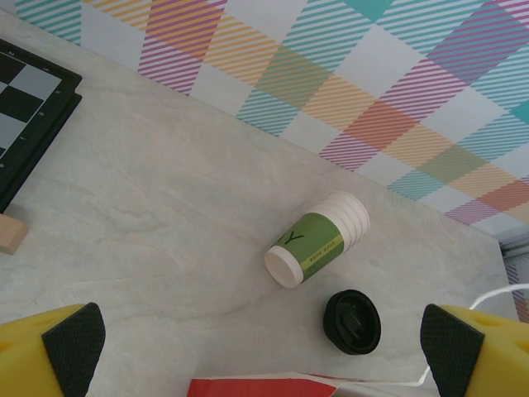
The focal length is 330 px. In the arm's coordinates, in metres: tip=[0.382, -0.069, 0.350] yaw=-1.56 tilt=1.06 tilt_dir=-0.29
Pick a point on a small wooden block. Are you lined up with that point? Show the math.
Small wooden block: at (13, 229)
Where the gripper would land if lowered vertically: (117, 373)
Gap right in the image ~ -0.131 m
Gap up in the image ~ 0.127 m
Image right, in the arm's axes = (cos(yaw), sin(yaw)) = (cos(-1.56), sin(-1.56)) = (0.011, -1.000)
Image up, in the arm's axes = (-sin(yaw), cos(yaw)) = (1.000, 0.011)
Move = gap right * image right + gap up * image up = -0.131 * (0.011, -1.000) + 0.127 * (1.000, 0.011) = (0.126, 0.132) m
New position = tip + move = (0.382, -0.069) + (0.126, 0.132) = (0.508, 0.063) m
Length of the move = sqrt(0.126**2 + 0.132**2) = 0.182 m
Lined up (within 0.02 m)? 0.182 >= 0.02, so no
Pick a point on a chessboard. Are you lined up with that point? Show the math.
Chessboard: at (39, 98)
Where the gripper would land if lowered vertically: (117, 373)
Gap right in the image ~ -0.155 m
Gap up in the image ~ 0.289 m
Image right, in the arm's axes = (cos(yaw), sin(yaw)) = (cos(-1.56), sin(-1.56)) = (0.011, -1.000)
Image up, in the arm's axes = (-sin(yaw), cos(yaw)) = (1.000, 0.011)
Move = gap right * image right + gap up * image up = -0.155 * (0.011, -1.000) + 0.289 * (1.000, 0.011) = (0.287, 0.158) m
New position = tip + move = (0.382, -0.069) + (0.287, 0.158) = (0.669, 0.089) m
Length of the move = sqrt(0.287**2 + 0.158**2) = 0.328 m
Lined up (within 0.02 m)? 0.328 >= 0.02, so no
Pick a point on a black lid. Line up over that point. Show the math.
Black lid: at (351, 320)
Where the gripper would land if lowered vertically: (117, 373)
Gap right in the image ~ 0.312 m
Gap up in the image ~ 0.073 m
Image right, in the arm's axes = (cos(yaw), sin(yaw)) = (cos(-1.56), sin(-1.56)) = (0.011, -1.000)
Image up, in the arm's axes = (-sin(yaw), cos(yaw)) = (1.000, 0.011)
Move = gap right * image right + gap up * image up = 0.312 * (0.011, -1.000) + 0.073 * (1.000, 0.011) = (0.076, -0.311) m
New position = tip + move = (0.382, -0.069) + (0.076, -0.311) = (0.458, -0.380) m
Length of the move = sqrt(0.076**2 + (-0.311)**2) = 0.320 m
Lined up already (within 0.02 m)? 0.320 >= 0.02, so no
